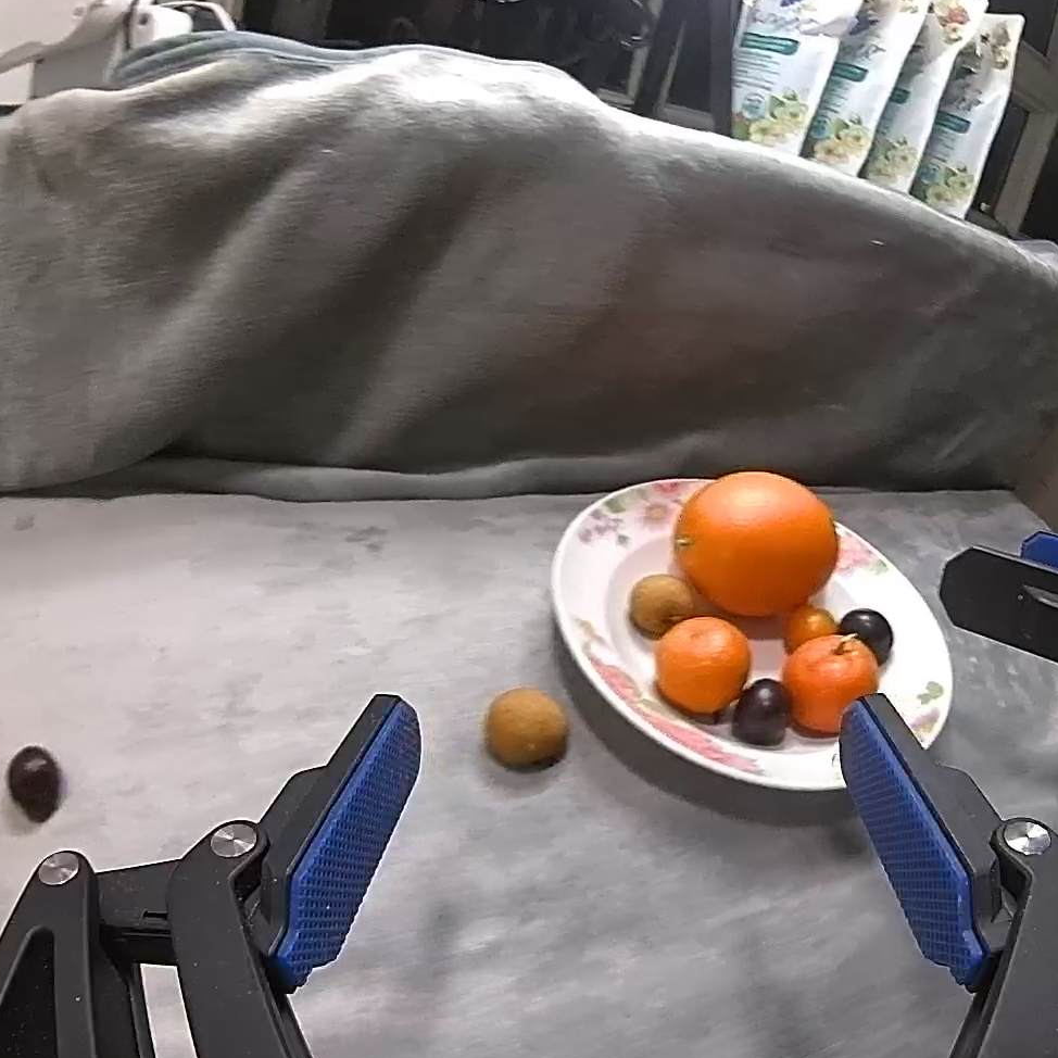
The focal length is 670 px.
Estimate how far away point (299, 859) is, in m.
0.070
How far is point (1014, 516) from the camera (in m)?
0.466
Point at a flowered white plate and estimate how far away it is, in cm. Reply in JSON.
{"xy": [621, 541], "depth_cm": 30.7}
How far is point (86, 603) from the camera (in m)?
0.215
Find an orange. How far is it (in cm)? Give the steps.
Location: (754, 541)
Opposite edges: (675, 543), (836, 543)
Size in the image = 836 - 675 = 161 px
Real size ~ 7.2 cm
Depth = focal length * real size / size in the image = 670 * 7.2 / 161 = 30.0 cm
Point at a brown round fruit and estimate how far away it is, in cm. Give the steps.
Location: (664, 600)
Opposite edges: (631, 618), (688, 585)
Size in the image = sqrt((688 - 631)**2 + (618 - 585)**2) = 66 px
Real size ~ 2.7 cm
Depth = focal length * real size / size in the image = 670 * 2.7 / 66 = 27.4 cm
